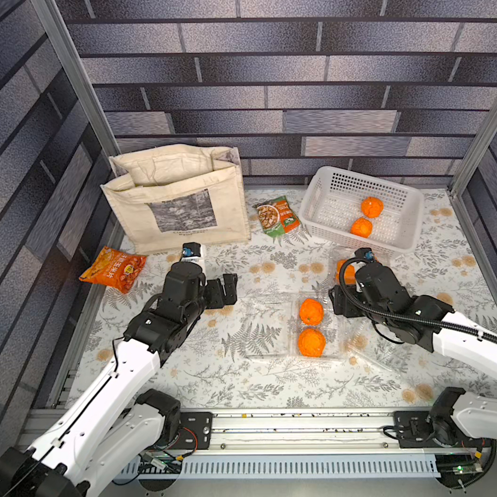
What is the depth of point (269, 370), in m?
0.84
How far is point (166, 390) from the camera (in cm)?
81.2
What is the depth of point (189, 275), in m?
0.60
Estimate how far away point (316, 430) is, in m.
0.77
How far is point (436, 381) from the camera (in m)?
0.82
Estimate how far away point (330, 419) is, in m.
0.79
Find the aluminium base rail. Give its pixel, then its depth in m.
(351, 435), 0.756 m
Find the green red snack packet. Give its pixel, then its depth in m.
(280, 222), 1.126 m
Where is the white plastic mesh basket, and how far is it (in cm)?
(397, 230), 111.5 cm
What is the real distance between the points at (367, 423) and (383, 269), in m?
0.41
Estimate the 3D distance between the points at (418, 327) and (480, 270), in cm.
61.2
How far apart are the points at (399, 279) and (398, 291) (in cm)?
40.8
